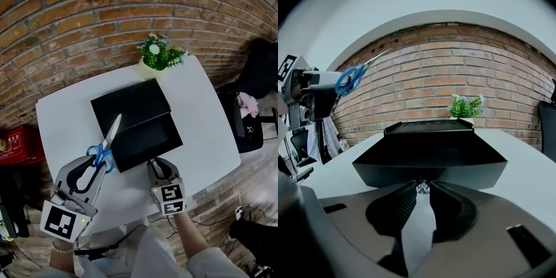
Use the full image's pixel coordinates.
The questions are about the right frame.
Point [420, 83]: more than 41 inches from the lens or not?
Nope

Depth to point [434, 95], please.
About 16.9 inches

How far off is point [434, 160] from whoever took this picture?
About 8.0 inches

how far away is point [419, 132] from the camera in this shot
About 8.2 inches

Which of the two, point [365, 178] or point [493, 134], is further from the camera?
Point [493, 134]

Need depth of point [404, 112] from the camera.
About 20.2 inches

